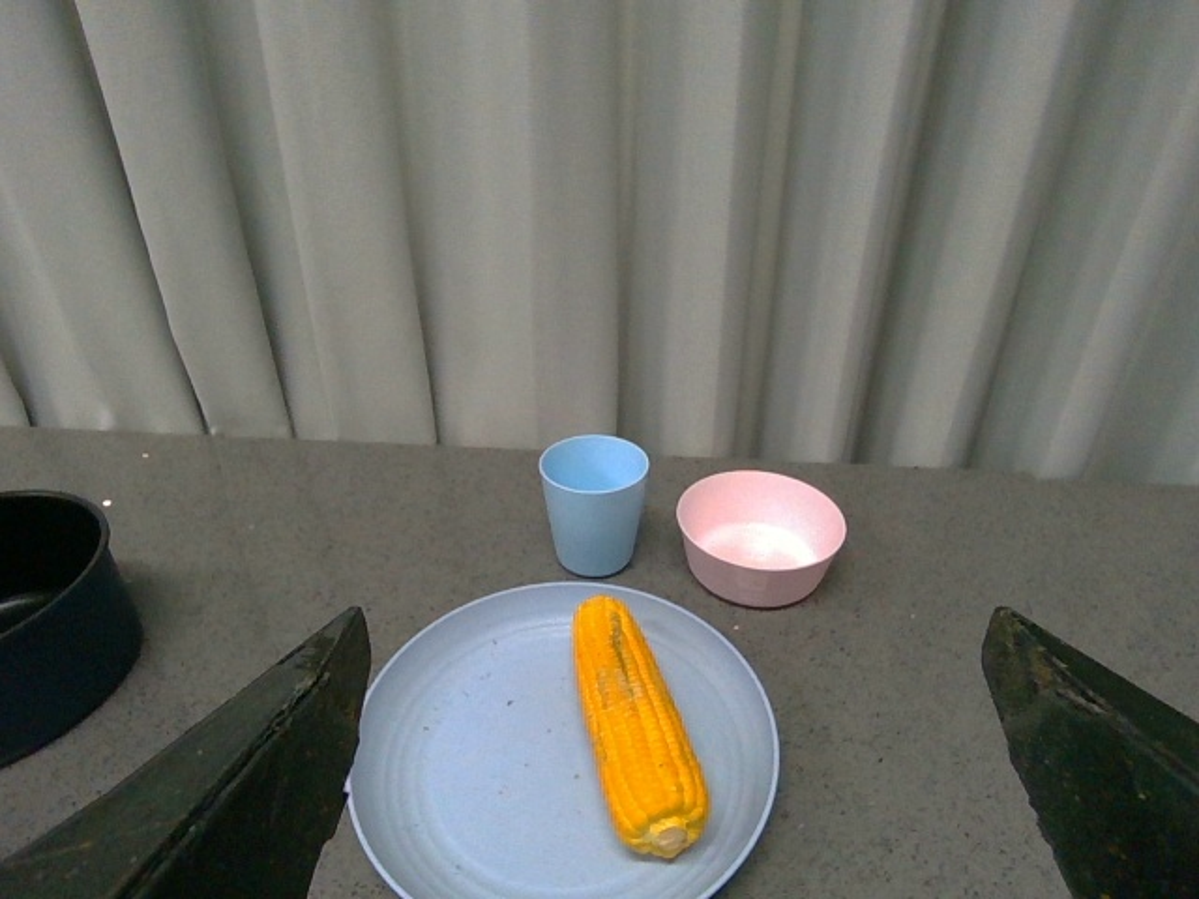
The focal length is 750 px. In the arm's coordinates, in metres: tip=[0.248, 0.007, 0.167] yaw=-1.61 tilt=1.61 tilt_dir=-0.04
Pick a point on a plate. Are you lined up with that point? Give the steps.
Plate: pixel (476, 800)
Where the gripper would land if it went straight down: below the image
Offset right in the image ≈ -0.077 m
Offset up in the image ≈ 0.183 m
Image right, in the arm's axes = (cos(yaw), sin(yaw)) = (cos(-1.61), sin(-1.61)) = (-0.039, -0.999)
Image up, in the arm's axes = (-sin(yaw), cos(yaw)) = (0.999, -0.039)
Move = offset right · image right + offset up · image up = -0.077 · (-0.039, -0.999) + 0.183 · (0.999, -0.039) = (0.186, 0.070) m
Goal = tip + move = (0.248, 0.007) + (0.186, 0.070) = (0.434, 0.077) m
Distance to move = √(0.186² + 0.070²) = 0.199 m
Lined up (within 0.02 m)? 0.199 ≥ 0.02, so no
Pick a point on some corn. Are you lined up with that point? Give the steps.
Corn: pixel (651, 776)
Where the gripper would land if it went straight down: below the image
Offset right in the image ≈ 0.012 m
Offset up in the image ≈ 0.160 m
Image right, in the arm's axes = (cos(yaw), sin(yaw)) = (cos(-1.61), sin(-1.61)) = (-0.039, -0.999)
Image up, in the arm's axes = (-sin(yaw), cos(yaw)) = (0.999, -0.039)
Move = offset right · image right + offset up · image up = 0.012 · (-0.039, -0.999) + 0.160 · (0.999, -0.039) = (0.159, -0.018) m
Goal = tip + move = (0.248, 0.007) + (0.159, -0.018) = (0.407, -0.011) m
Distance to move = √(0.159² + (-0.018)²) = 0.160 m
Lined up (within 0.02 m)? 0.160 ≥ 0.02, so no
